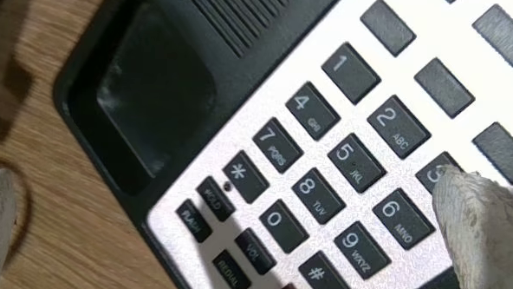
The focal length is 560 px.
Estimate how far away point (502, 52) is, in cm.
12.5
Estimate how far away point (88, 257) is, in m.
0.266
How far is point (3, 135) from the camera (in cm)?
28.9
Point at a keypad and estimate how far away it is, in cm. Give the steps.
Pixel: (275, 143)
Endpoints: (262, 127), (291, 163)
Size in pixels = √((291 − 262)² + (163 − 127)²) = 46 px
Real size ≈ 1.4 cm
Depth = focal length × real size / size in pixels = 560 × 1.4 / 46 = 17.0 cm
